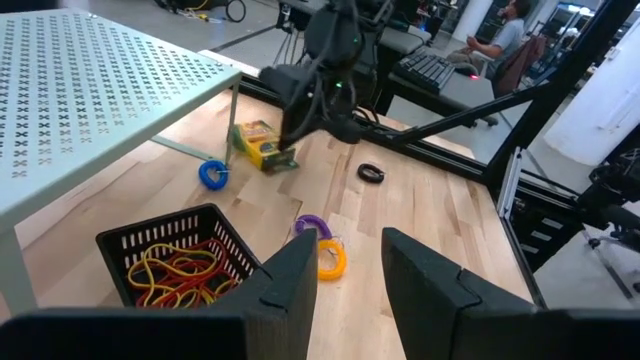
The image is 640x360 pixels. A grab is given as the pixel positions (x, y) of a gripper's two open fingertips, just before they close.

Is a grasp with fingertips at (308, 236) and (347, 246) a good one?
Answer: No

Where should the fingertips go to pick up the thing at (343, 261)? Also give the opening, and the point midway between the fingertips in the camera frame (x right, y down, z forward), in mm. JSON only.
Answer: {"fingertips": [[326, 260], [352, 264]], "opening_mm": 34, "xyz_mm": [21, 101, 410]}

